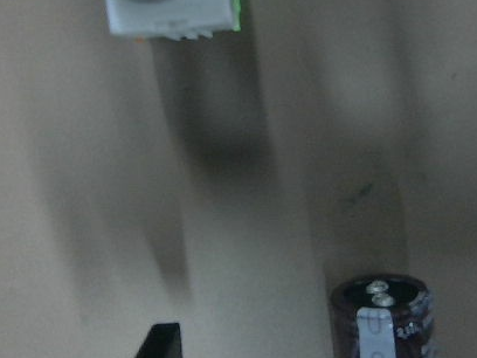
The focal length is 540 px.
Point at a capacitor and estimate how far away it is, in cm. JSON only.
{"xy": [381, 312], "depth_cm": 15.4}
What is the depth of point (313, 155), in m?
0.175
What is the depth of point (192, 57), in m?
0.170
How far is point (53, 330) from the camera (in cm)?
17.9
